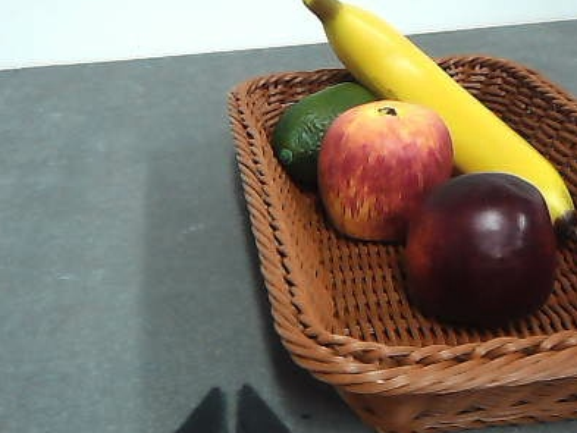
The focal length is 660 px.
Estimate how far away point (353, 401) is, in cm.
25.0
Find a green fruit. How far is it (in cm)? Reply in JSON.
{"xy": [304, 121], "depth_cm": 39.0}
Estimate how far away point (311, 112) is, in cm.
39.3
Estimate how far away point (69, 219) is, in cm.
42.1
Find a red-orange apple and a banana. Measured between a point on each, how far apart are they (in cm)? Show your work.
Red-orange apple: pixel (386, 153), depth ~ 32.2 cm
Banana: pixel (386, 62), depth ~ 39.6 cm
Difference in the image plane ~ 6.6 cm
Depth difference = 39.6 - 32.2 = 7.4 cm
Distance = sqrt(difference in the image plane**2 + depth difference**2) = sqrt(6.6**2 + 7.4**2) = 9.9 cm
